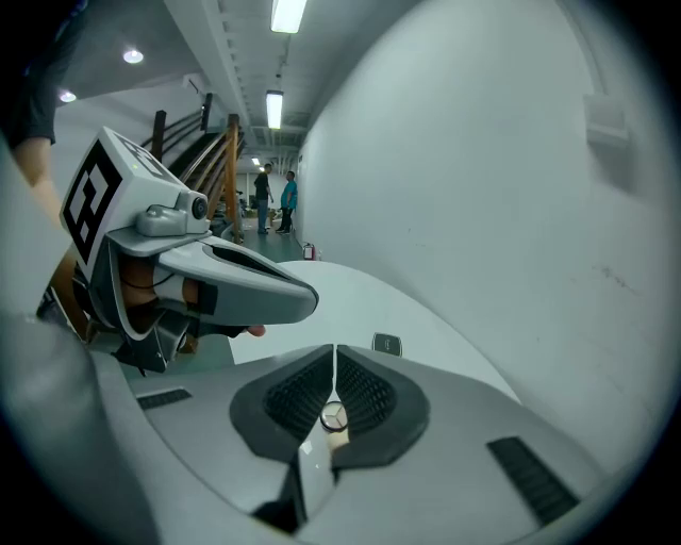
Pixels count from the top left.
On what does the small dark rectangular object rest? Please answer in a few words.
On the white table
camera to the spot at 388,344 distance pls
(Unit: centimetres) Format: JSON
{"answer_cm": 33.6}
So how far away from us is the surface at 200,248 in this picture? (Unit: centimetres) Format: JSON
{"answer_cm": 8.6}
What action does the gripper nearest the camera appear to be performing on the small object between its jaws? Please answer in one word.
Grasping
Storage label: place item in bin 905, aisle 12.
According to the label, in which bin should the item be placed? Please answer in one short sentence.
The item should be placed in bin 905.
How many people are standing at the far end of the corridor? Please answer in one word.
Two
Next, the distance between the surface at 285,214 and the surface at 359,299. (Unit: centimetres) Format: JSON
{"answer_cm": 385.5}
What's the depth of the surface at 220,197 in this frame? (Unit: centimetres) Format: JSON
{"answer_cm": 217.4}
